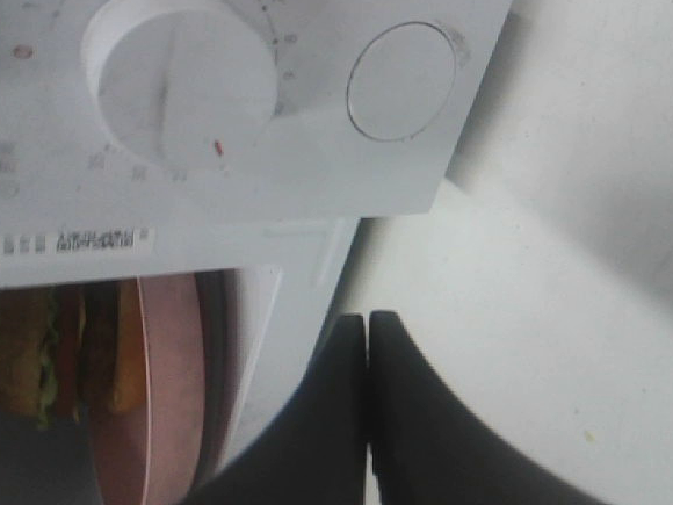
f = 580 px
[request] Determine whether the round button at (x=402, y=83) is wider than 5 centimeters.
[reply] No
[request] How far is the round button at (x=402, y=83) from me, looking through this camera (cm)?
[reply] That's 15.8 centimeters.
